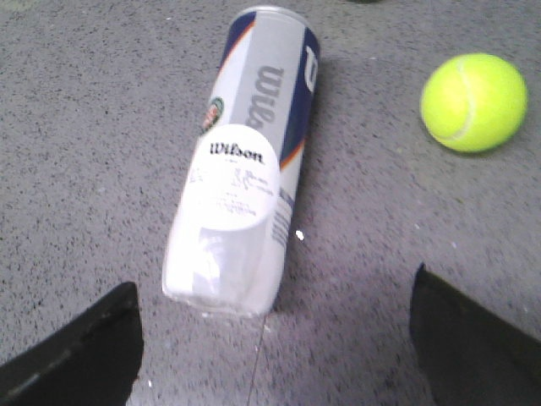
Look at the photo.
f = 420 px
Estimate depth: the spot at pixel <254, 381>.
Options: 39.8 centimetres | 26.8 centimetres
26.8 centimetres
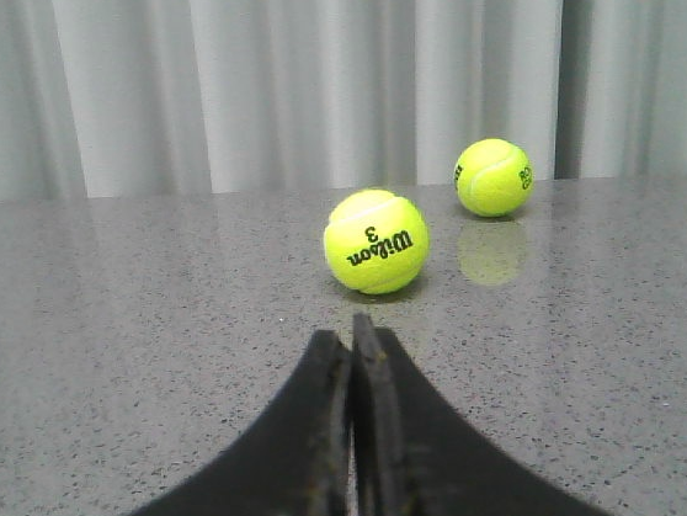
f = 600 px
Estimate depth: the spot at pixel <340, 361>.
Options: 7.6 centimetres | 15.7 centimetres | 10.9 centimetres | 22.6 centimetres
10.9 centimetres
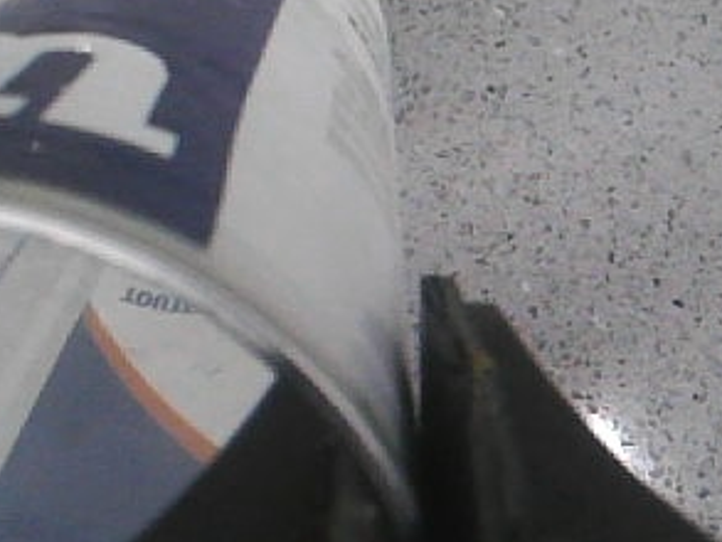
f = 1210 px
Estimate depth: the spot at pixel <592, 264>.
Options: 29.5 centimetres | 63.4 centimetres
29.5 centimetres
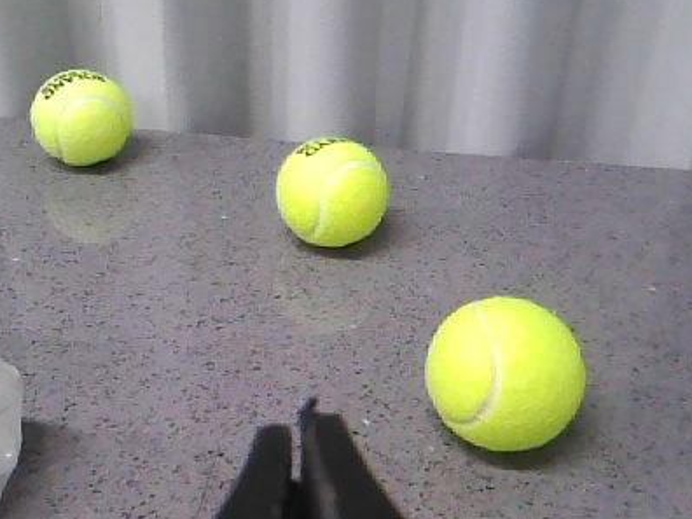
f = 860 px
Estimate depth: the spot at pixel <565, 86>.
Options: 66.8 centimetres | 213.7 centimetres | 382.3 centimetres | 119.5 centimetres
66.8 centimetres
